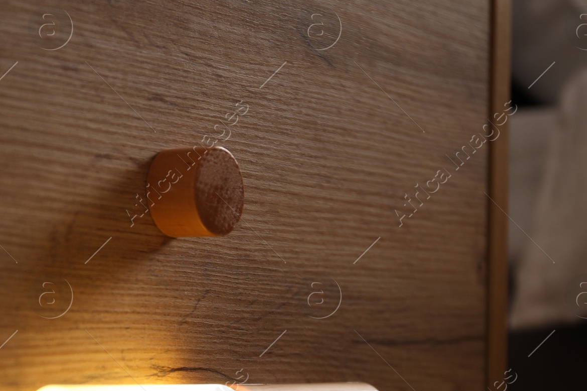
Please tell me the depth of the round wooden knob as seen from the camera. 0.70 meters.
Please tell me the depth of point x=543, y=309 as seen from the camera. 1.24 meters.
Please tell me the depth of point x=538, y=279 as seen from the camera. 1.25 meters.
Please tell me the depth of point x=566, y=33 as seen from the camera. 1.39 meters.
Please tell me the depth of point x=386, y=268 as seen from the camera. 0.83 meters.
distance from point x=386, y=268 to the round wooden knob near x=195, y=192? 0.16 meters.
